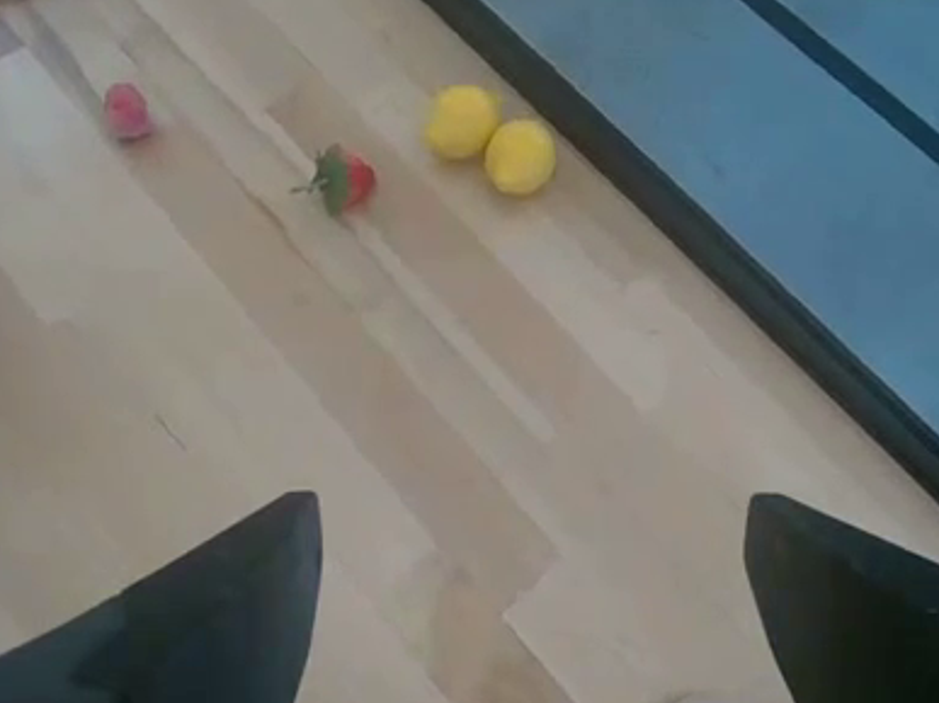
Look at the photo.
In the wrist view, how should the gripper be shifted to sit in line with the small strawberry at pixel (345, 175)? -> Left 9.1 cm and up 1.8 cm
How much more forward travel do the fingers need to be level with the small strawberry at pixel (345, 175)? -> 39.9 cm
